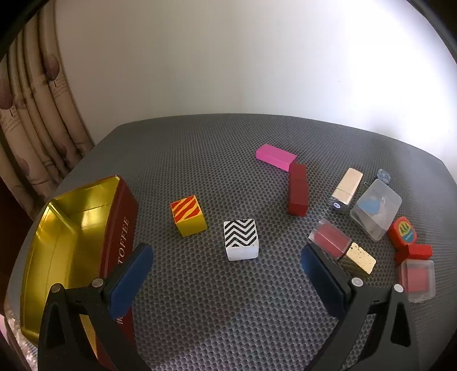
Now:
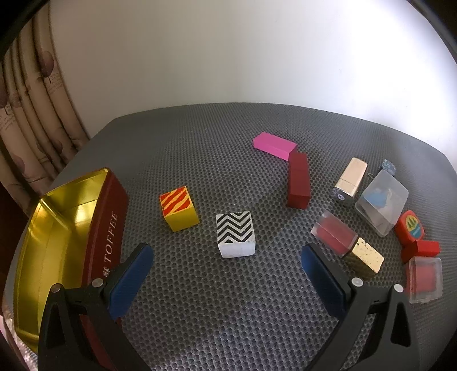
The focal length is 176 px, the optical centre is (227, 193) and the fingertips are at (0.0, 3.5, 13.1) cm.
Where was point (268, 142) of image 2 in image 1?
[270, 154]
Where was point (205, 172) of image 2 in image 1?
[211, 182]
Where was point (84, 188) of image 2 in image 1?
[93, 194]
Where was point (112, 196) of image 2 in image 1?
[124, 203]
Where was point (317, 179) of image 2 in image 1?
[315, 188]
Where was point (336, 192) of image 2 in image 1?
[332, 201]
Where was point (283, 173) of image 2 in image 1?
[284, 183]
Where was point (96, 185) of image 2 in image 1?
[107, 192]
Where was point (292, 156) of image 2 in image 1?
[292, 167]
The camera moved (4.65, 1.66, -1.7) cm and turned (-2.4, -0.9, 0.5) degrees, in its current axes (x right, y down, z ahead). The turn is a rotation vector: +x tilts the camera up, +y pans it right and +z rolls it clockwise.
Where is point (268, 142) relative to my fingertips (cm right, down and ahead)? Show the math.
In image 1: (270, 154)
Lens distortion: too large to triangulate
Depth ≈ 24.7 cm
Right of the camera ≈ 6.0 cm
Down from the camera ≈ -7.5 cm
Offset = (right, down, depth) - fingertips = (6.0, -7.5, 24.7) - (0.0, 3.5, 13.1) = (6.0, -11.0, 11.6) cm
If I closed now, would that point be between the fingertips? no
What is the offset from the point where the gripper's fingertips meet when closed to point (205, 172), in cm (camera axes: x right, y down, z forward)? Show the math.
In image 1: (211, 182)
Lens distortion: small
With the camera's turn undone = (211, 182) rotated by (2.4, 0.9, -0.5) degrees = (214, 175)
Parallax in x = 214 - 205 = 9 px, too small to triangulate
Depth ≈ 23.6 cm
Right of the camera = (x - centre x) * depth / focal length = (205 - 227) * 23.6 / 176 = -3.0 cm
Down from the camera = (y - centre y) * depth / focal length = (172 - 193) * 23.6 / 176 = -2.8 cm
Offset = (right, down, depth) - fingertips = (-3.0, -2.8, 23.6) - (0.0, 3.5, 13.1) = (-3.0, -6.3, 10.5) cm
If I closed now, would that point be between the fingertips? no
